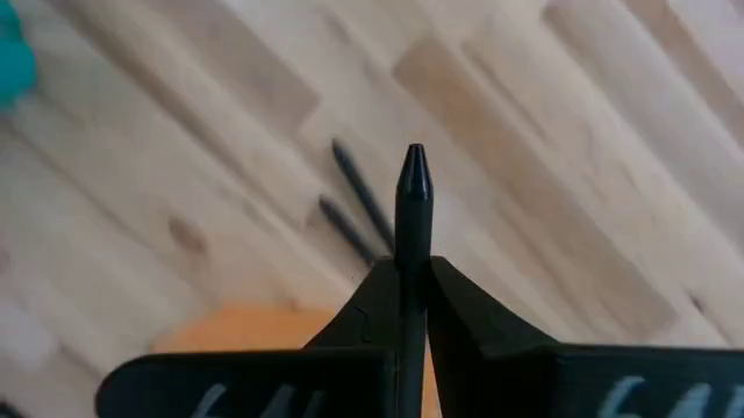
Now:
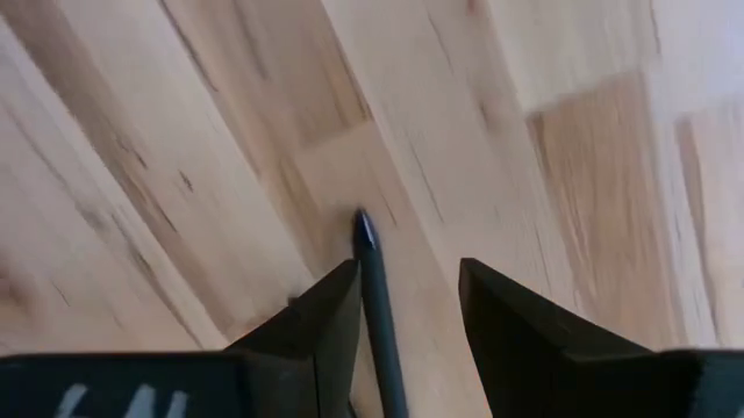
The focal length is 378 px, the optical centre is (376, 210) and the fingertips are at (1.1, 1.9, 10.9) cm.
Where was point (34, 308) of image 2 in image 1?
[207, 252]
